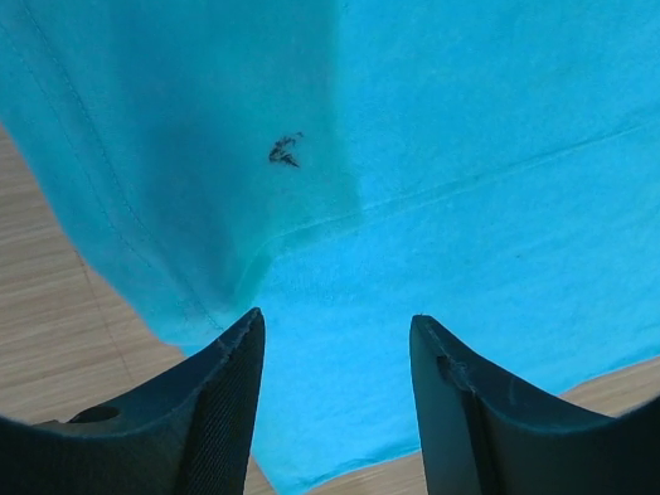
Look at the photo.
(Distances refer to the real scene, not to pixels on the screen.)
**Question:** Distance of the point at <373, 66> relative to the point at <475, 224>? Roughly is fine.
**Answer:** About 82 mm.

**Question:** Guess how far the point at <96, 165> is from the lens. Roughly is fine.
**Answer:** 144 mm, roughly.

**Question:** am i right that the point at <373, 66> is further from camera than the point at <28, 381>
True or false?
**Answer:** false

**Question:** What's the camera's distance to the point at <307, 35>? Roughly is fine.
**Answer:** Depth: 134 mm.

**Question:** Which one is more in the foreground, the point at <121, 315> or the point at <438, 34>?
**Answer:** The nearer one is the point at <438, 34>.

**Question:** How much distance separates the camera from the point at <475, 224>? Roughly is fine.
**Answer:** That's 196 mm.

**Question:** Give the 3D distance separating the point at <28, 381> and the point at <307, 35>. Roughly is fine.
**Answer:** 165 mm

